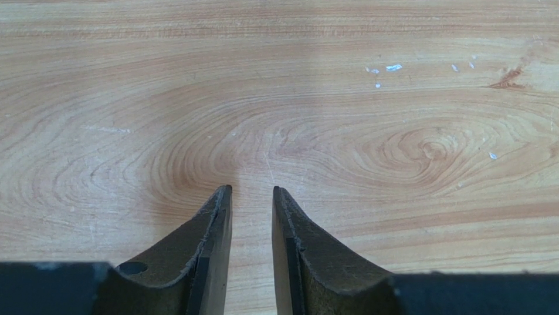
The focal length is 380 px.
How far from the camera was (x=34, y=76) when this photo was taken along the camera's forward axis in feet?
0.510

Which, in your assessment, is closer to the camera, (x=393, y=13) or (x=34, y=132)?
(x=34, y=132)

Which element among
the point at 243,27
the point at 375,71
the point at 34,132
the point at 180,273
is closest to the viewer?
the point at 180,273

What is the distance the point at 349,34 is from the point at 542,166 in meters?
0.143

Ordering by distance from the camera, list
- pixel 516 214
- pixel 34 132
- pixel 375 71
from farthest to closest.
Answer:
1. pixel 516 214
2. pixel 375 71
3. pixel 34 132

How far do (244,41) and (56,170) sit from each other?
0.104 meters

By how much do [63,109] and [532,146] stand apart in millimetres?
254

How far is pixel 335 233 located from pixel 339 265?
0.405 feet

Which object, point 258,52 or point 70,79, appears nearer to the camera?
point 70,79

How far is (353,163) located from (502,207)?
98 millimetres

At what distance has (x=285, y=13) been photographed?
7.33 inches

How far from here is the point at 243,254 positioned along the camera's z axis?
18.5 centimetres

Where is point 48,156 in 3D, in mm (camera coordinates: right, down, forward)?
(-101, -1, 159)

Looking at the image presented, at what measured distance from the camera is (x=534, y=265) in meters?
0.236

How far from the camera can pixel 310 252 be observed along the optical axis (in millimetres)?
85

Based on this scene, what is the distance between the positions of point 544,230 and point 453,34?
0.129m

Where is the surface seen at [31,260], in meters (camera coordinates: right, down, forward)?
(-0.108, 0.045, 0.158)

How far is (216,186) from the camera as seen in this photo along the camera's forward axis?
0.180 meters

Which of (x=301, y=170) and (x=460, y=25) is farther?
(x=460, y=25)

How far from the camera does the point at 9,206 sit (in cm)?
15.5

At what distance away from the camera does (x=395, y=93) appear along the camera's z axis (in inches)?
8.08

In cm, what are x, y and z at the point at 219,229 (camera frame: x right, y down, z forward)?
(-1.6, 1.9, 9.8)

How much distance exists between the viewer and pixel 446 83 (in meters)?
0.214
